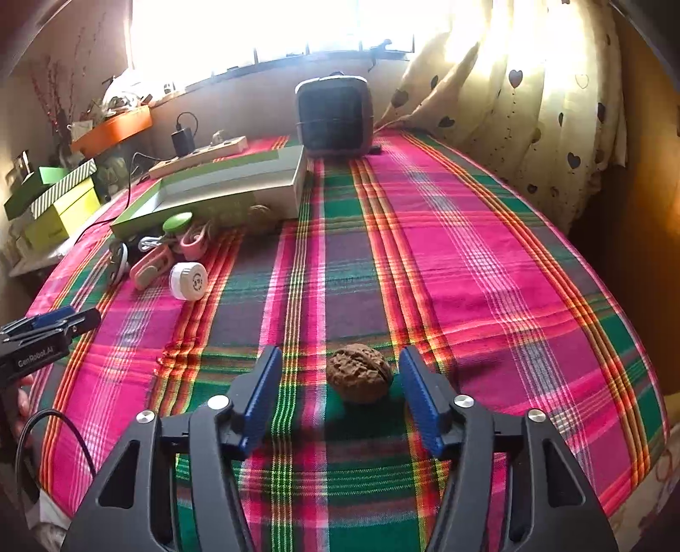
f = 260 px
* **camera depth of the brown walnut at x=360, y=374:** 10.6 centimetres
* **camera range to the spot at pixel x=377, y=163:** 34.4 centimetres
* **measured depth of the jar at x=188, y=281:** 15.4 centimetres
* **less depth (the spot at pixel x=135, y=277 vs the spot at pixel x=373, y=324):** The spot at pixel x=373, y=324
* **measured distance the jar at x=188, y=281 to the spot at pixel x=273, y=156:** 24.4 centimetres
